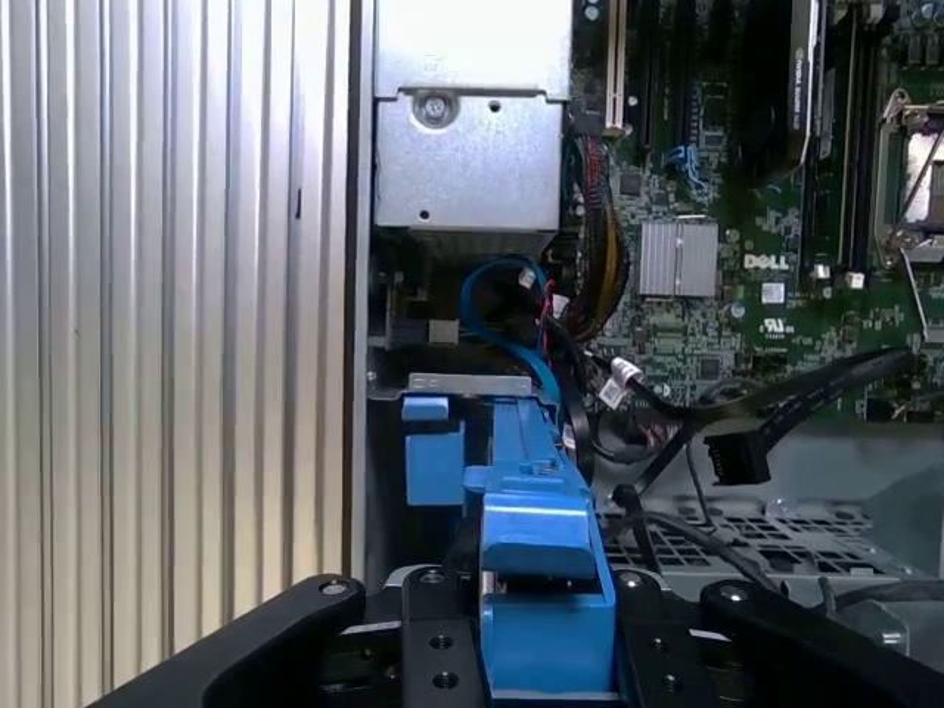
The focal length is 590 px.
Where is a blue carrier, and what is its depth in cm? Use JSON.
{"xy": [537, 511], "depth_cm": 11.3}
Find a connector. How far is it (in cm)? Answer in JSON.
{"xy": [733, 455], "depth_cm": 15.6}
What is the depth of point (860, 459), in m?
0.356
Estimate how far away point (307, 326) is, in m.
0.366
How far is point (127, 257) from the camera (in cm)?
36.2
